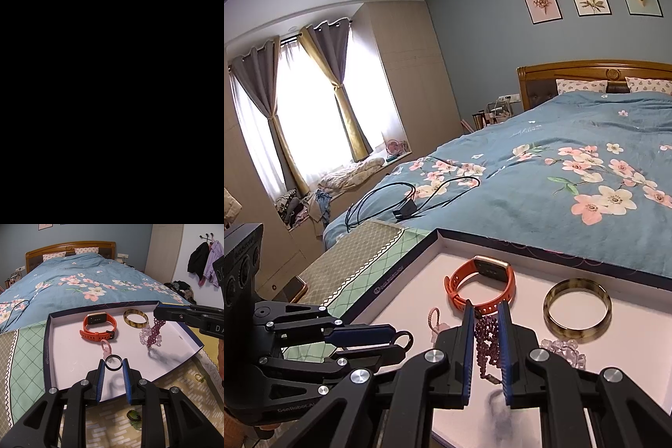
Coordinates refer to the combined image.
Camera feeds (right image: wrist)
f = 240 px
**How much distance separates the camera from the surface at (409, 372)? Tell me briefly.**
The camera is 0.07 metres from the surface at (409, 372).

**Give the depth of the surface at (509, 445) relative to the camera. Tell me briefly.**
Roughly 0.10 metres.

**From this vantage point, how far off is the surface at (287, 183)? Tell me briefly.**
Roughly 1.92 metres from the viewpoint.

